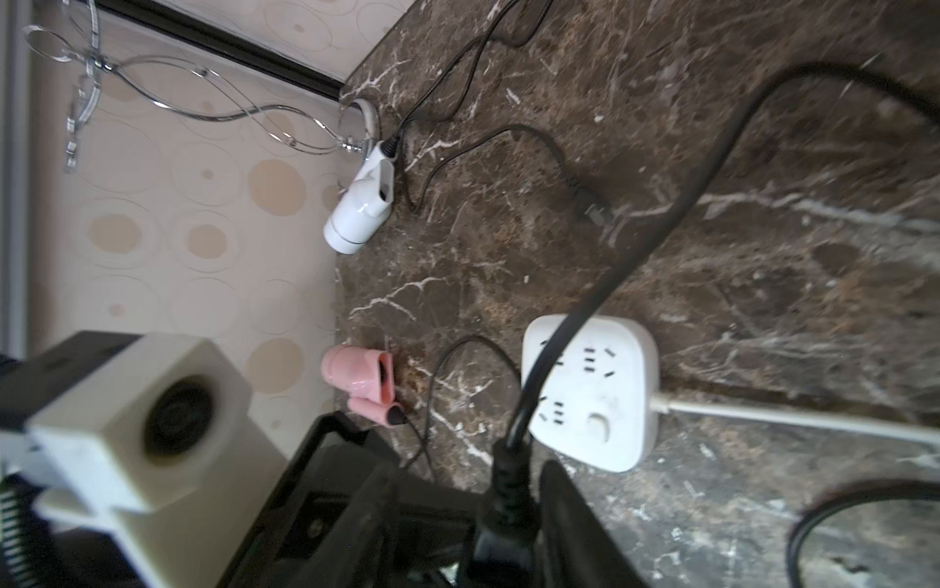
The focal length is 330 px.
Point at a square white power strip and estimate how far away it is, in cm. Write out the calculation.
Location: (595, 419)
Edge pixels: (581, 461), (632, 321)
Span in pixels = sqrt((632 - 581)**2 + (461 - 321)**2) = 149 px
Real span ~ 10.1 cm
Distance from the camera = focal length * real span / span in pixels = 330 * 10.1 / 149 = 22.4 cm
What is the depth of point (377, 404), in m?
0.471
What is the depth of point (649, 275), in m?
0.233
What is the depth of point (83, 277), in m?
0.491
